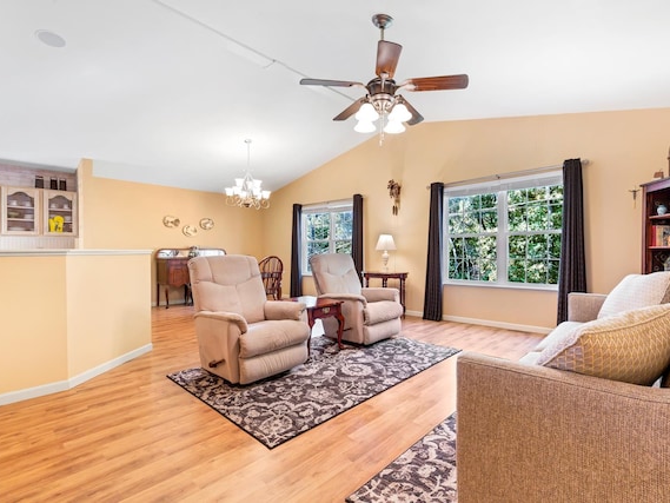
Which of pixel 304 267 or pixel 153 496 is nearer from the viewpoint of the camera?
pixel 153 496

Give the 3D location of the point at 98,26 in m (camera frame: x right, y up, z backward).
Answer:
(-1.97, 1.88, -2.97)

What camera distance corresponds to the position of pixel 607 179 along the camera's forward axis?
380 cm

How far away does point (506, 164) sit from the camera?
4.53m

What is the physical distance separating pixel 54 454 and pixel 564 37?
4138 mm

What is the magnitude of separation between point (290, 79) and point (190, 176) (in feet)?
10.9

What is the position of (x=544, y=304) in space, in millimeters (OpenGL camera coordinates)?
(2687, -676, -4298)

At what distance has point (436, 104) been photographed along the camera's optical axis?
428cm

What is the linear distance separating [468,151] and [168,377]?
4554 millimetres

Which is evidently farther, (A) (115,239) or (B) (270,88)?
(A) (115,239)

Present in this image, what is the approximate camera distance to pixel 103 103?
404 centimetres

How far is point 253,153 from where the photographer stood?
5.91 meters

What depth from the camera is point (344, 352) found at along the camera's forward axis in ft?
11.7

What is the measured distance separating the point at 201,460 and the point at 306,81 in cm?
252

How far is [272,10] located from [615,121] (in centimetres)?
378

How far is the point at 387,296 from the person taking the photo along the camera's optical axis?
416cm

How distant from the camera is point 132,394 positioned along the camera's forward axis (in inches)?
105

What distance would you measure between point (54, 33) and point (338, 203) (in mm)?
4459

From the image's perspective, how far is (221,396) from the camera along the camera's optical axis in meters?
2.56

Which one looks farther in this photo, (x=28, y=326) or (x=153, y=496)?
(x=28, y=326)

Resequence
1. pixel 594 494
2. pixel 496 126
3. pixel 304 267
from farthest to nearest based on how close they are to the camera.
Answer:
pixel 304 267 → pixel 496 126 → pixel 594 494

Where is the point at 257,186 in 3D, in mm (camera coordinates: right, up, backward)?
(-1159, 977, -5256)

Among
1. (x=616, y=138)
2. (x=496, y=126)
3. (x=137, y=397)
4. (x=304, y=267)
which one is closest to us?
(x=137, y=397)
